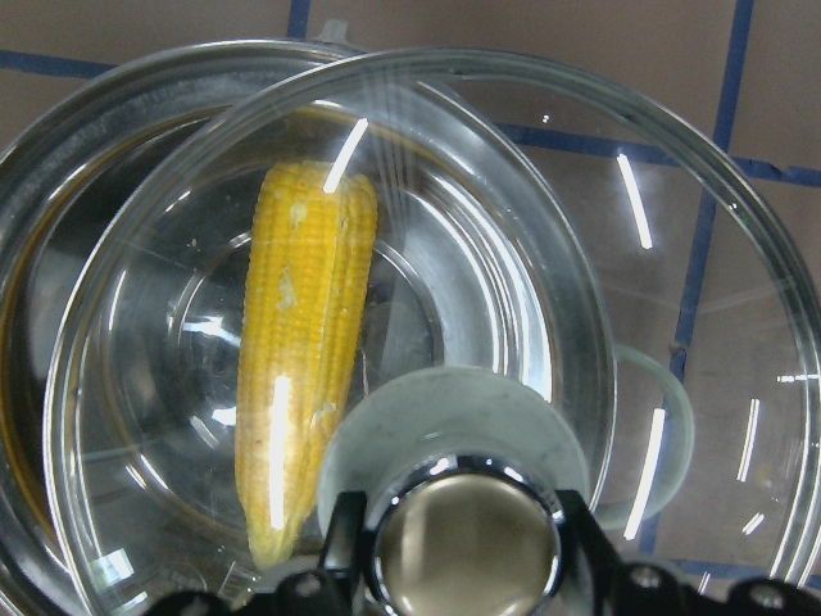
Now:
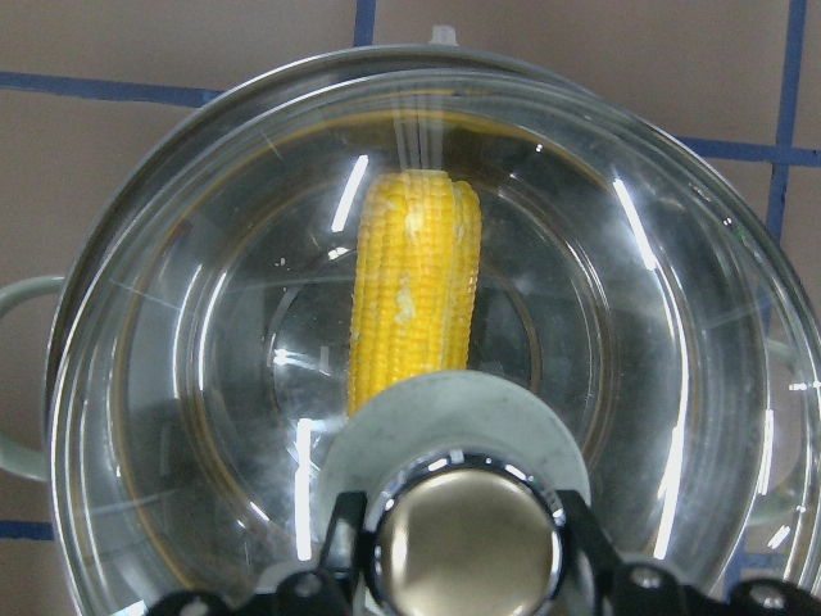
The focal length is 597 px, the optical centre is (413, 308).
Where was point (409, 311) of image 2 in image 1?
[291, 299]
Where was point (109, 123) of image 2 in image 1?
[47, 100]
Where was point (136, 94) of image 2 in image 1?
[73, 72]
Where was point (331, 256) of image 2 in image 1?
[238, 240]
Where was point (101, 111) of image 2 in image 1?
[40, 87]
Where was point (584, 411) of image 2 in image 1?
hidden
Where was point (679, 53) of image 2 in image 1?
[616, 52]
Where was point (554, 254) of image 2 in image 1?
[452, 251]
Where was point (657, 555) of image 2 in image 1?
hidden
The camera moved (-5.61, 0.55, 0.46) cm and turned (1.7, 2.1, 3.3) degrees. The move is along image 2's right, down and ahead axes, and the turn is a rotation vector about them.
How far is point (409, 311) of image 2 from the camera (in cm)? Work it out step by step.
In image 1: (291, 299)
Lens distortion: small
Corrected for the turn = (291, 299) rotated by (-1.7, -2.1, -3.3) degrees = (268, 324)
Parallax in x = 268 - 409 = -141 px
Pixels from centre = 268 - 413 = -145 px
Depth = (focal length * move right - pixels from centre * move ahead) / parallax = (597 * (-5.61) - (-145) * 0.46) / (-141) = (-3349.17 - (-66.7)) / (-141) = -3282.47 / (-141) = 23.3 cm
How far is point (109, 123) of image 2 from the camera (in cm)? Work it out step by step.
In image 1: (47, 100)
Lens distortion: small
Corrected for the turn = (47, 100) rotated by (-1.7, -2.1, -3.3) degrees = (9, 137)
Parallax in x = 9 - 109 = -100 px
Pixels from centre = 9 - 413 = -404 px
Depth = (focal length * move right - pixels from centre * move ahead) / parallax = (597 * (-5.61) - (-404) * 0.46) / (-100) = (-3349.17 - (-185.84)) / (-100) = -3163.33 / (-100) = 31.6 cm
